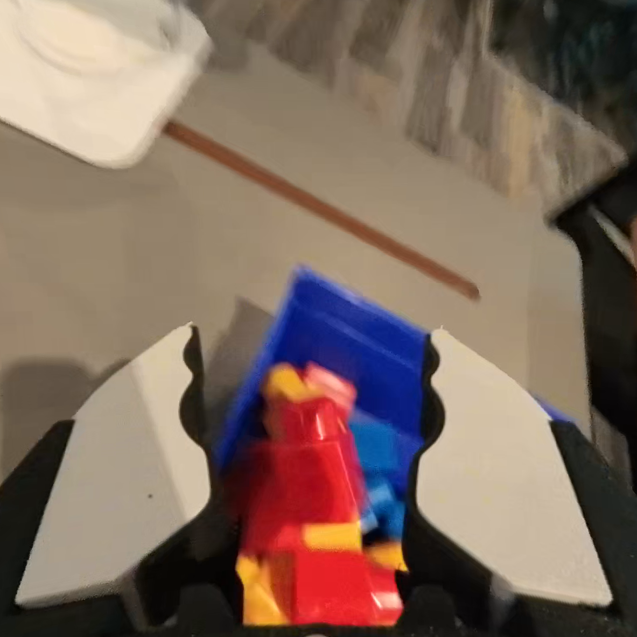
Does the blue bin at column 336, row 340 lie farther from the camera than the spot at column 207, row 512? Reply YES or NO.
YES.
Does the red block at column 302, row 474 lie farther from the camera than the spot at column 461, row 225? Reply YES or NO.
NO.
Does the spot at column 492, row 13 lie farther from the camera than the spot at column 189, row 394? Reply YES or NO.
YES.
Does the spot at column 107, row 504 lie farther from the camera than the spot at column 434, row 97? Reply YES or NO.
NO.
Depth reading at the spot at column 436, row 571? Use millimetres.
65
